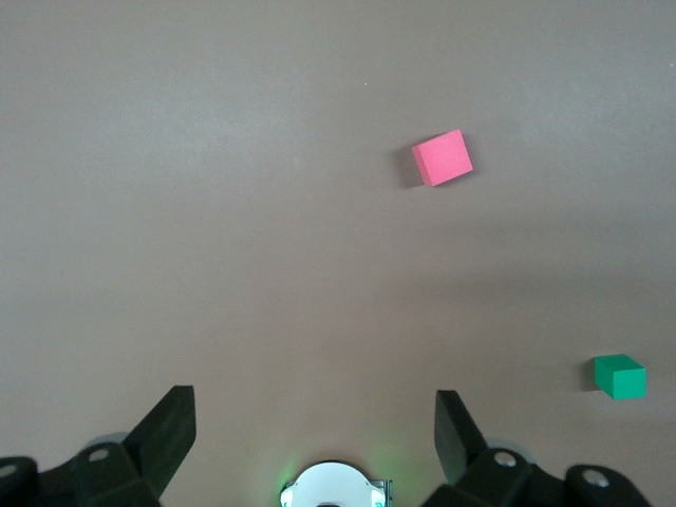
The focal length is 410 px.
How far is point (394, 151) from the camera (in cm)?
61.3
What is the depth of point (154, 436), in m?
0.119
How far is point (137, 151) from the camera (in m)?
0.622
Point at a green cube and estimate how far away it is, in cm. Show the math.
Pixel: (618, 374)
Endpoints: (620, 354), (620, 398)
Size in pixels = 398 - 354 = 44 px
Real size ≈ 7.2 cm
Distance from the camera = focal length × real size / size in pixels = 410 × 7.2 / 44 = 67.1 cm
